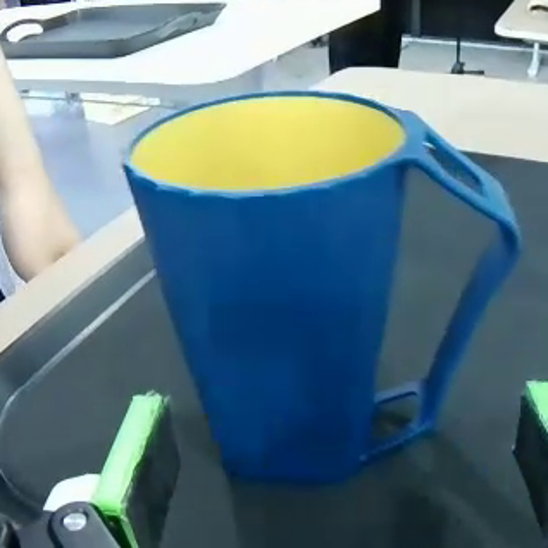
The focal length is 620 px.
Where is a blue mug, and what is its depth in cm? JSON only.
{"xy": [304, 292], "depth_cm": 15.4}
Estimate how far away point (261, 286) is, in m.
0.151
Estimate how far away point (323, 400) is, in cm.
18.1
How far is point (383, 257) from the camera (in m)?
0.165
